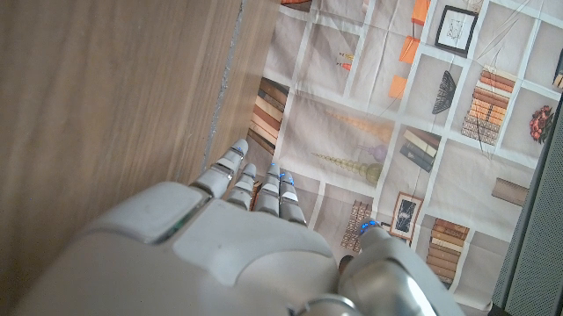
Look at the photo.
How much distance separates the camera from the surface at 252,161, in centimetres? 55 cm.
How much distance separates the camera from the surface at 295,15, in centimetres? 54 cm.
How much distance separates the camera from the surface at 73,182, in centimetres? 11 cm.
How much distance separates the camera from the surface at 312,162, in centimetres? 56 cm.
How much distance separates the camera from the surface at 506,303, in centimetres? 112 cm.
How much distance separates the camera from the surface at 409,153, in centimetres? 56 cm.
